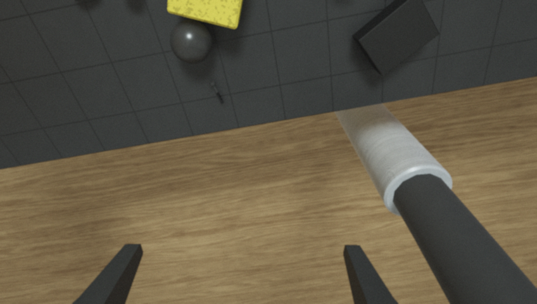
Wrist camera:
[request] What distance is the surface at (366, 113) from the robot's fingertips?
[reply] 43.3 centimetres.
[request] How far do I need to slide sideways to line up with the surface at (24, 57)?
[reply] Looks like 24.0 centimetres to the left.
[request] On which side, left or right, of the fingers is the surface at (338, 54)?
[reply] That's right.
